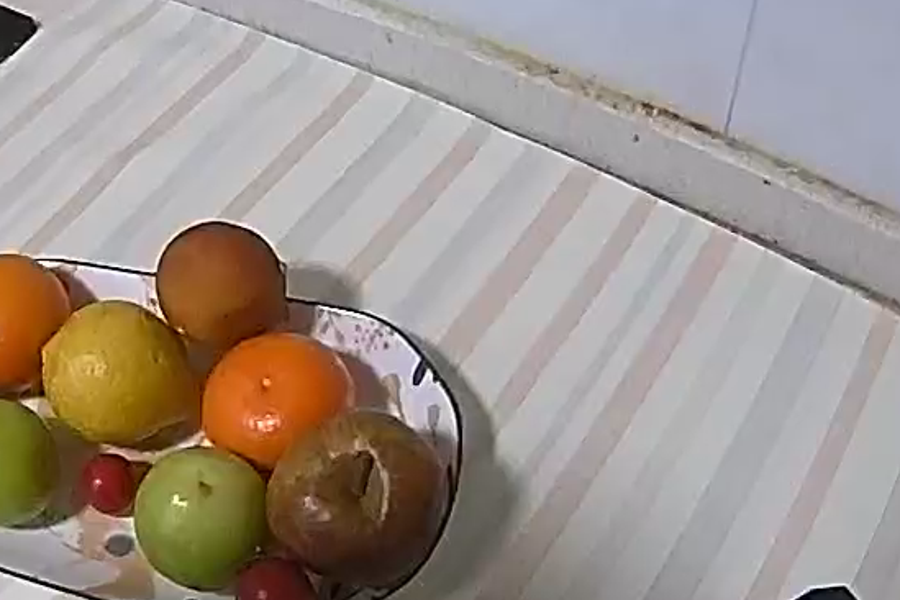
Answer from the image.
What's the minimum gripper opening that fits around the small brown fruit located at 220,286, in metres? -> 0.053 metres
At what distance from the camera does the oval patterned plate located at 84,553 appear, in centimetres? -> 41.3 centimetres
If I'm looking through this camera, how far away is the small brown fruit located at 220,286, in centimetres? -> 41.6 centimetres
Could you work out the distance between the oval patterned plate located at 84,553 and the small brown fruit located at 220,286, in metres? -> 0.128 metres
